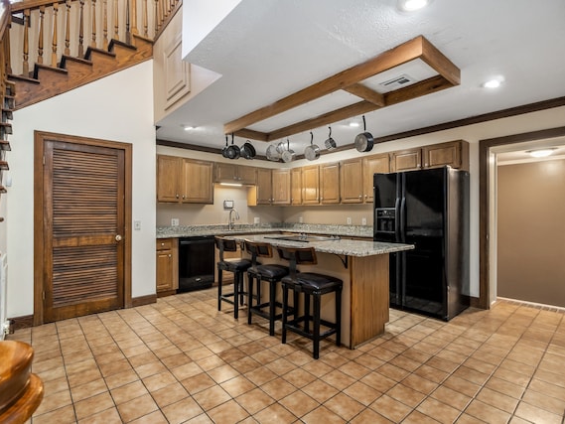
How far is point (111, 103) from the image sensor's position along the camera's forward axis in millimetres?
4096

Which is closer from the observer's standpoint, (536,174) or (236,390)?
(236,390)

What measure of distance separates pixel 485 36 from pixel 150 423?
344cm

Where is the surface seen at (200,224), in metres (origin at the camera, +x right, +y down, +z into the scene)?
(-1.53, 0.24, 5.92)

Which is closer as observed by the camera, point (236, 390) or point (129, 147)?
point (236, 390)

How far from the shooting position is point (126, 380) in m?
2.43

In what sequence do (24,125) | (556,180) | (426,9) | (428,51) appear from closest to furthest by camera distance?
(426,9) → (428,51) → (24,125) → (556,180)

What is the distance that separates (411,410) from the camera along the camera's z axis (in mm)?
2005

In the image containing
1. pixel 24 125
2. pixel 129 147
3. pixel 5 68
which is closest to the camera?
pixel 5 68

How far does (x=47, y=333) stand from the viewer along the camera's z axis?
3402mm

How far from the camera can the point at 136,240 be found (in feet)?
14.1

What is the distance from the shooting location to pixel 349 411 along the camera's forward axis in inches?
79.0

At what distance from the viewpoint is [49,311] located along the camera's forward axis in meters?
3.70

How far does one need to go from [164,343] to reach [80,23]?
3900 mm

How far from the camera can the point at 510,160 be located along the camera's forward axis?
5.51 m

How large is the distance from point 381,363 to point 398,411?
0.63m

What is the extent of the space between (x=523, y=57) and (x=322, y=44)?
1.68m

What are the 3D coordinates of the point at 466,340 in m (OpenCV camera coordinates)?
(1.85, 1.29, 3.09)

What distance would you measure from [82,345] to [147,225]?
5.57ft

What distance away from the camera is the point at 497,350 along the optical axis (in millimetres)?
2858

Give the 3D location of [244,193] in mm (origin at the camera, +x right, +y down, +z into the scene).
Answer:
(-790, -398, 6651)

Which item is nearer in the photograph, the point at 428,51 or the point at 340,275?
the point at 428,51

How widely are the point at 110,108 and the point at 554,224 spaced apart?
708 centimetres
